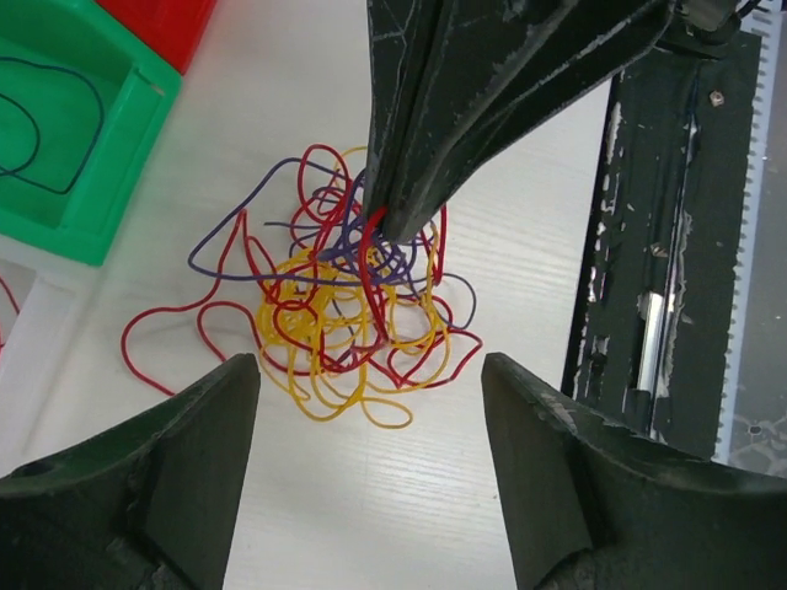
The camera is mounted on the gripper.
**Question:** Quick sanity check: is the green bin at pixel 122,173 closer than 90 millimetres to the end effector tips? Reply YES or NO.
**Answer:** NO.

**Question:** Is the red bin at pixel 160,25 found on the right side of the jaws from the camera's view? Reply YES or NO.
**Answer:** NO.

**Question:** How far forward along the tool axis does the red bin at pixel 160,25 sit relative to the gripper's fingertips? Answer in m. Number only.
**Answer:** 0.217

